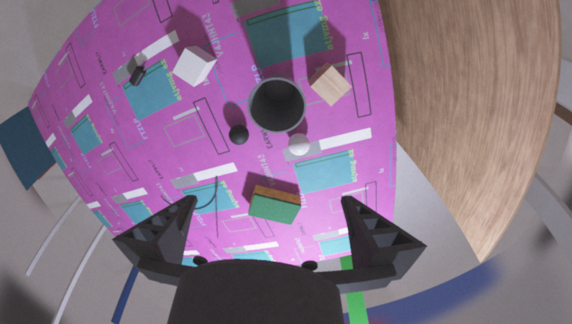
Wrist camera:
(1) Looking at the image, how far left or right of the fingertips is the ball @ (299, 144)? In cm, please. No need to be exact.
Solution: 4 centimetres right
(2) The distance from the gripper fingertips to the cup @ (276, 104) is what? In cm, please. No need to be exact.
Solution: about 28 centimetres
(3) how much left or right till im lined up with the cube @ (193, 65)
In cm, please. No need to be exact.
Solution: 14 centimetres left
